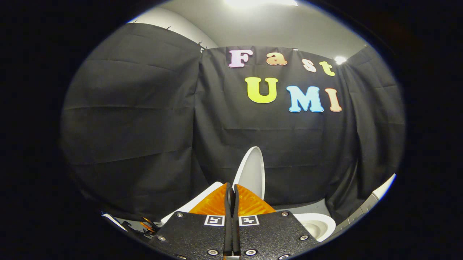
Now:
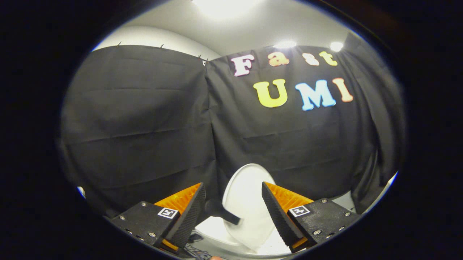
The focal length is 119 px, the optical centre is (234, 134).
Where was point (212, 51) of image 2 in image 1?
[212, 41]
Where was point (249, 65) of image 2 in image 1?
[245, 59]
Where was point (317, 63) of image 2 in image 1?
[314, 70]
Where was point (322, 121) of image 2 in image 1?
[307, 126]
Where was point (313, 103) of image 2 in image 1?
[300, 107]
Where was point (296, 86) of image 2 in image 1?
[288, 88]
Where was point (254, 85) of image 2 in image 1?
[246, 79]
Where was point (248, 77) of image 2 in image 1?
[241, 70]
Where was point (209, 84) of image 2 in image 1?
[201, 70]
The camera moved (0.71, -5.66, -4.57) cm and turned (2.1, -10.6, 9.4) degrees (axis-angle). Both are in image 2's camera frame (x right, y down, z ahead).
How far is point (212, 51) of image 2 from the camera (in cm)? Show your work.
In image 1: (212, 41)
Lens distortion: too large to triangulate
Depth by eye: about 244.2 cm
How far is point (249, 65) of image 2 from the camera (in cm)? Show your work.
In image 1: (245, 59)
Lens distortion: too large to triangulate
Depth by eye: about 118.9 cm
